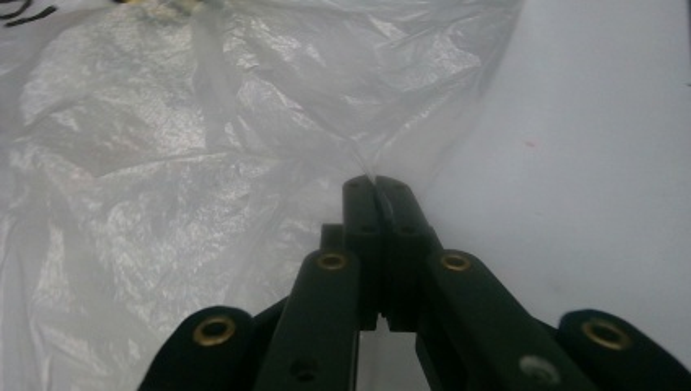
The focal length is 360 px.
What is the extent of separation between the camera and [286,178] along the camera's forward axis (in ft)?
0.504

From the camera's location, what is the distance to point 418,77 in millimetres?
171

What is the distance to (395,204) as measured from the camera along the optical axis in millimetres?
94

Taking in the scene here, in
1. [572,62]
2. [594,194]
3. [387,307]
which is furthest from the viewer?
[572,62]

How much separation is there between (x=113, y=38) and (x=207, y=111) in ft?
0.271

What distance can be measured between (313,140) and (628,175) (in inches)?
4.91

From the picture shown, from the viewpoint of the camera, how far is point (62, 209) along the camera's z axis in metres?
0.148

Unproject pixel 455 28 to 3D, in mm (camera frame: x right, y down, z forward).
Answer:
(57, -86, 181)

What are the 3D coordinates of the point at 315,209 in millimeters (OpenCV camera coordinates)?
(-12, 6, 144)

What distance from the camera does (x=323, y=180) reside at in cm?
15.1

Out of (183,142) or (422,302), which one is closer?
(422,302)

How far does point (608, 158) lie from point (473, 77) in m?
0.067

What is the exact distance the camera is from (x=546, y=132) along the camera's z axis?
14.5 centimetres

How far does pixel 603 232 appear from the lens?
0.395 feet

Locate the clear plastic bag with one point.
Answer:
(188,139)

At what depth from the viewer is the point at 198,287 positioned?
128mm

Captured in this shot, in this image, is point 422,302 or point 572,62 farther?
point 572,62

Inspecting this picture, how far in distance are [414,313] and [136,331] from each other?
9.7 centimetres
